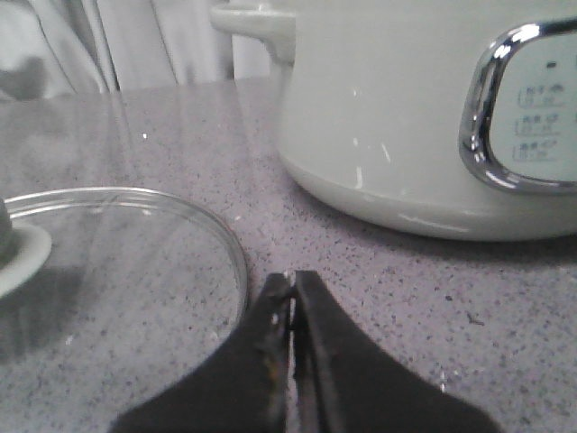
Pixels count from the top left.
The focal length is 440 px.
Question: How far does the surface at [461, 220] lie from the point of view of this shot?
A. 393mm
B. 214mm
Answer: B

Question: depth from camera for the surface at [531, 327]
A. 99mm
B. 196mm
Answer: B

Question: In this image, which is closer: the surface at [361, 181] or the surface at [354, 223]?
A. the surface at [354, 223]
B. the surface at [361, 181]
Answer: B

